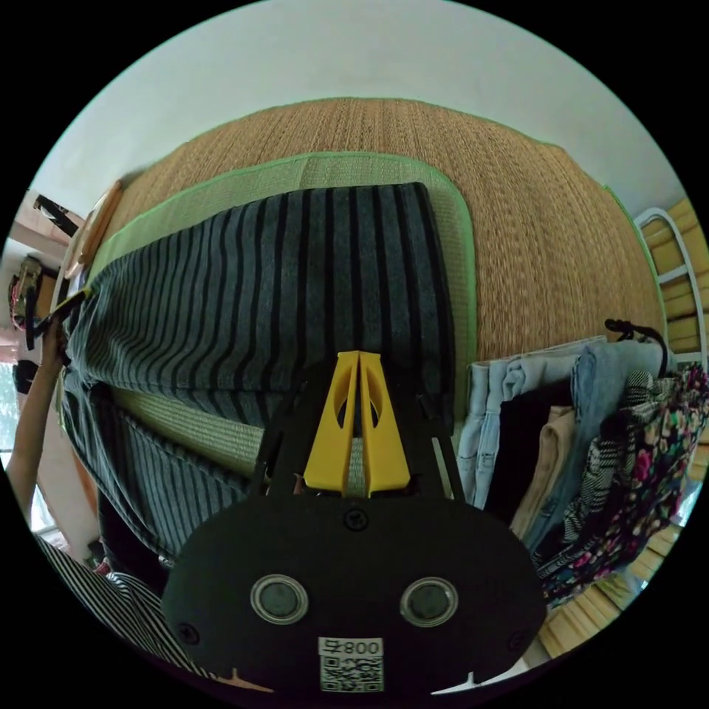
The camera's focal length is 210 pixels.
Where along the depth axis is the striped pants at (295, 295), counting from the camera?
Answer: Looks like 17.0cm.
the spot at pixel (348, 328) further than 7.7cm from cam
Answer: yes
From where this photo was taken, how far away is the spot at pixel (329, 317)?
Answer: That's 16.7cm.
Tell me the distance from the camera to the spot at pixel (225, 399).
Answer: 15.8cm or so.
